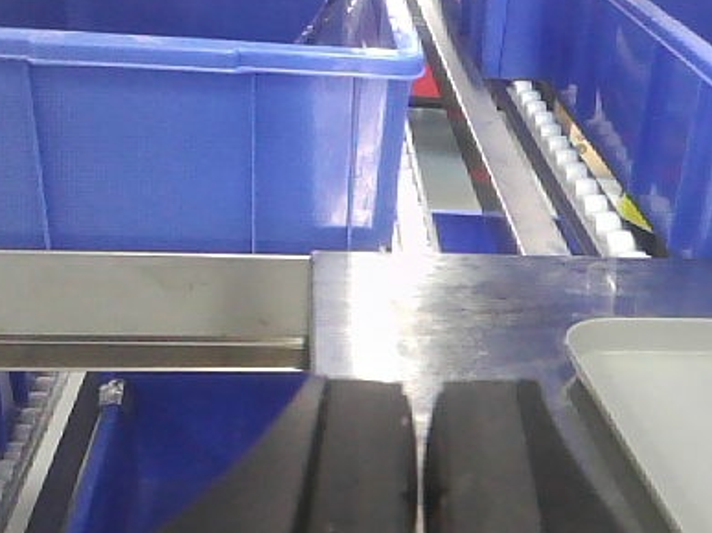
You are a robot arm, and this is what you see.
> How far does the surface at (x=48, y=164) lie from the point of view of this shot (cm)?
58.9
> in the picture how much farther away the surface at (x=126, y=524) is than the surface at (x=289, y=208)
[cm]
57.3
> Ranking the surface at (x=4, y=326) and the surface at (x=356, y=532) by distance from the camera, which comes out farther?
surface at (x=4, y=326)
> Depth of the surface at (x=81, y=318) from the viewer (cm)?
63.9
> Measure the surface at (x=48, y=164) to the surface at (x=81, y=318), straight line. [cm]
11.3
